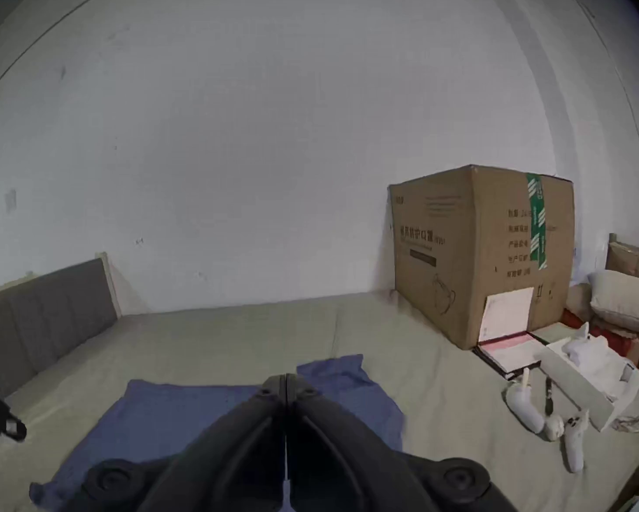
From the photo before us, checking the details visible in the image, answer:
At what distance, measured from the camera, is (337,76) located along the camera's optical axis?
100.6cm

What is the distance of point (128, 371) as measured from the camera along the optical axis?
547 mm

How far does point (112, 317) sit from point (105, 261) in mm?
314

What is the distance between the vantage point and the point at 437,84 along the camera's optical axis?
41.23 inches

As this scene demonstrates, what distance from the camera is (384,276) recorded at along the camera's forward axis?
1.19 m

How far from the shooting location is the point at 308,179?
1.08m

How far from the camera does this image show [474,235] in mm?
559

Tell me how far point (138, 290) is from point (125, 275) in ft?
0.38

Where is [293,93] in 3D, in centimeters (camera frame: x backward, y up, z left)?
(-100.4, 76.1, 9.3)

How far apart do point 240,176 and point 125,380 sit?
92.5cm

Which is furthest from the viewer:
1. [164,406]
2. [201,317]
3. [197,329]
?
[201,317]

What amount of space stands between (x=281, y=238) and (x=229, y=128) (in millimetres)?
575

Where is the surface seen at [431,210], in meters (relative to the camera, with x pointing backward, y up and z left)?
(-0.777, 0.152, -0.374)

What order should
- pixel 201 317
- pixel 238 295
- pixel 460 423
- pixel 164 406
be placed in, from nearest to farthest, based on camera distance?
pixel 460 423 < pixel 164 406 < pixel 201 317 < pixel 238 295

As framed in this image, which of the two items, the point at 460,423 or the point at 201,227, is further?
the point at 201,227

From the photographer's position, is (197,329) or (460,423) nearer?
(460,423)

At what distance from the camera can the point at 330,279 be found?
116.2 centimetres

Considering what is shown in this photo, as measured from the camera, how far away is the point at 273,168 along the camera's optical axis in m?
1.05

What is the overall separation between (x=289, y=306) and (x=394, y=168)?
2.620 ft

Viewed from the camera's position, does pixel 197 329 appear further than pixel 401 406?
Yes

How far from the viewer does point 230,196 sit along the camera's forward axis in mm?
1054

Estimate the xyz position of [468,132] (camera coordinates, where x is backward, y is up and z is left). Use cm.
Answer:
(-110.6, 67.3, -82.9)

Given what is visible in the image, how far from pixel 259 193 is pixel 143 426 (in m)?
0.97
